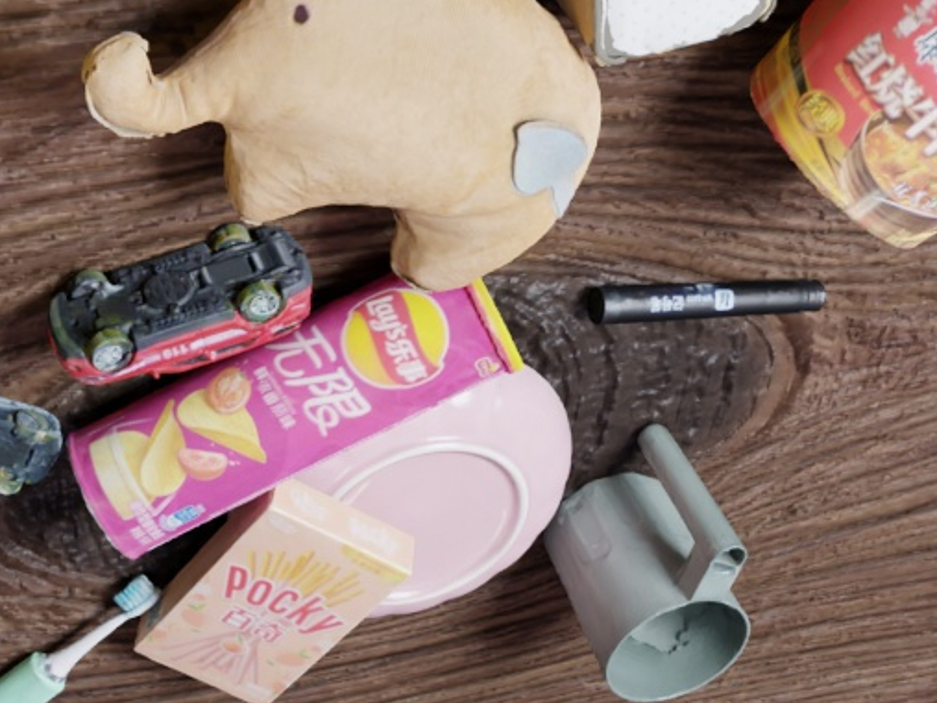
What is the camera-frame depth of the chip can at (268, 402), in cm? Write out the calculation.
Edges: (84, 500), (493, 304)
Real size parallel to the image plane ~ 21.6 cm
Apparent size = sqrt((493 - 84)**2 + (500 - 304)**2) = 454 px
Focal length ~ 1700 px
Distance = focal length * real size / apparent size = 1700 * 21.6 / 454 = 80.9 cm
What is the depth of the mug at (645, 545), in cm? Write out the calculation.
Edges: (605, 477), (710, 683)
Real size parallel to the image plane ~ 12.8 cm
Apparent size = sqrt((710 - 605)**2 + (683 - 477)**2) = 231 px
Distance = focal length * real size / apparent size = 1700 * 12.8 / 231 = 94.2 cm
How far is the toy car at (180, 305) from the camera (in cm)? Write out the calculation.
Edges: (55, 345), (310, 265)
Real size parallel to the image plane ~ 12.0 cm
Apparent size = sqrt((310 - 55)**2 + (345 - 265)**2) = 267 px
Distance = focal length * real size / apparent size = 1700 * 12.0 / 267 = 76.4 cm
